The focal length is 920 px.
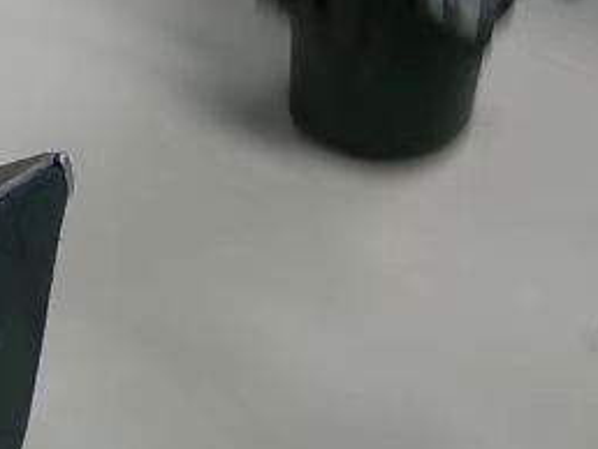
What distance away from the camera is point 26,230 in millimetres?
87

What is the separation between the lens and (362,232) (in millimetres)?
207

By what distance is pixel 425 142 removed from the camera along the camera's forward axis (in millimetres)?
217

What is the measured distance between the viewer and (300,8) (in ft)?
0.64

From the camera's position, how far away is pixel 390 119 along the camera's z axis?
0.21 m

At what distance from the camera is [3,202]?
0.267 feet

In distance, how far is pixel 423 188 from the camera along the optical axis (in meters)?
0.22

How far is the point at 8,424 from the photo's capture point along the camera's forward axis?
0.09 metres

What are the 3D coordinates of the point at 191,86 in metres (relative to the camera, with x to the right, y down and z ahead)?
(-0.028, -0.036, 0.237)

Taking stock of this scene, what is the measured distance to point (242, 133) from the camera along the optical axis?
0.746 ft
